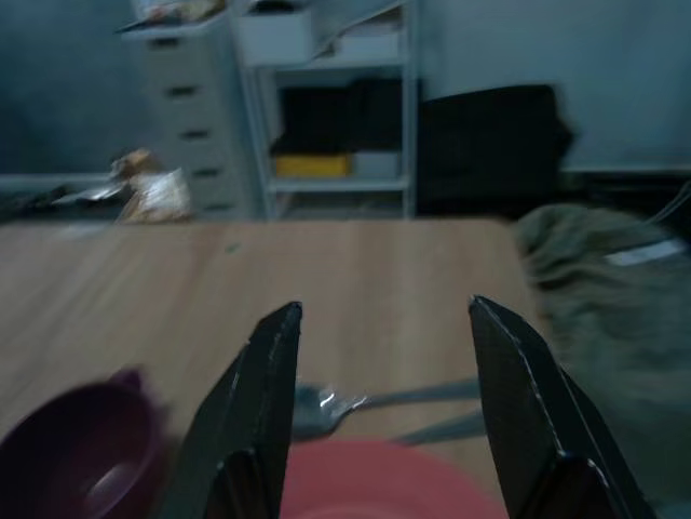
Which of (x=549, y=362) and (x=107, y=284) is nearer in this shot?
(x=549, y=362)

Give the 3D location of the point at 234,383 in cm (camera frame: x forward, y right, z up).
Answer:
(7.7, -2.0, -2.2)

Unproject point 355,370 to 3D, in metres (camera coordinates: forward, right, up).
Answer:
(0.354, 0.005, -0.089)

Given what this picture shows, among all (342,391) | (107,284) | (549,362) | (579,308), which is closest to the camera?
(549,362)

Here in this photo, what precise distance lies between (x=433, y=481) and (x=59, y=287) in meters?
0.43

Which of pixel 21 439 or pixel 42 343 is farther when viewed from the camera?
pixel 42 343

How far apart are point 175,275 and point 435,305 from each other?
273 mm

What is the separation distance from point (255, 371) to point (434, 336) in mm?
311

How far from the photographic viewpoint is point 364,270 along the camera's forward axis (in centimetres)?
44.5

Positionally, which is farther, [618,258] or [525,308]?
[618,258]

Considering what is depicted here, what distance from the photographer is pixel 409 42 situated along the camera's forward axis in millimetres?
1264

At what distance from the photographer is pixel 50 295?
46.5cm

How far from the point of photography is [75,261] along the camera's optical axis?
50.7 cm

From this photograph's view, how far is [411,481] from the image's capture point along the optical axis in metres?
0.26

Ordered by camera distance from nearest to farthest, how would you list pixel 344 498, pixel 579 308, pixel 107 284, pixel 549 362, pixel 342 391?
pixel 549 362 → pixel 344 498 → pixel 342 391 → pixel 107 284 → pixel 579 308

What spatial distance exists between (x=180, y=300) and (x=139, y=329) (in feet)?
0.15

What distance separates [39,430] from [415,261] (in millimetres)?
331

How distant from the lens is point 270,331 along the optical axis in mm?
90

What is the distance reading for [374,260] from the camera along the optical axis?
45.5 centimetres

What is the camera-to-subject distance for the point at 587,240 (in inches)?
29.99

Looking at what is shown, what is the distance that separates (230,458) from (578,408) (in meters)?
0.06

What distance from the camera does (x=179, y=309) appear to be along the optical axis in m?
0.43

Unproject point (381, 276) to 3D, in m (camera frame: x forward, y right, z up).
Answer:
(0.437, 0.032, -0.017)
